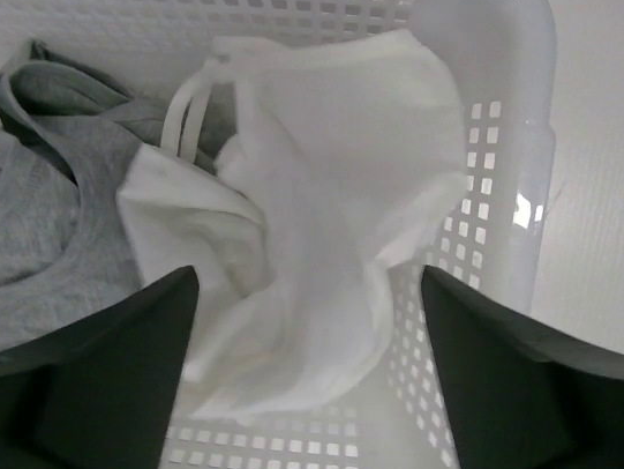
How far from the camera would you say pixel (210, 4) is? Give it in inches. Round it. Around 8 in
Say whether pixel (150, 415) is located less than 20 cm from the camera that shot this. Yes
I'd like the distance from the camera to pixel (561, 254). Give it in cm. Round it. Around 28 cm
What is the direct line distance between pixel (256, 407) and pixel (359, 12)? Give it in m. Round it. Around 0.18 m
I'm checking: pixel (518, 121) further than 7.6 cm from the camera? Yes
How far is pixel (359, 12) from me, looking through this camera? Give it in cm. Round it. Around 19 cm
